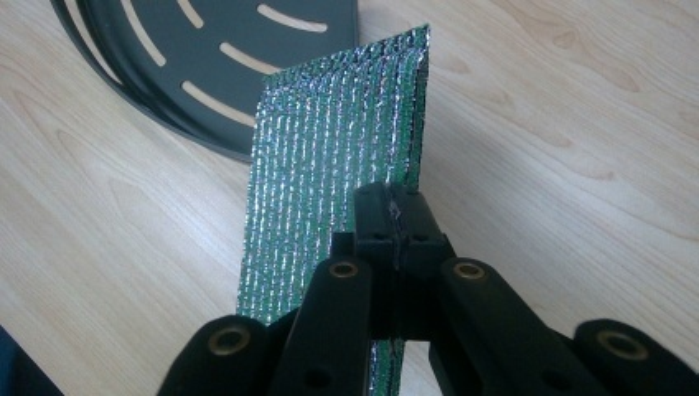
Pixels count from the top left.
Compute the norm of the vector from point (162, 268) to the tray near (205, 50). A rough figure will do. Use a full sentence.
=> The distance separating point (162, 268) and the tray near (205, 50) is roughly 16cm.
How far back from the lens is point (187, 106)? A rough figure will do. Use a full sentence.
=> From the lens, point (187, 106) is about 26cm away.
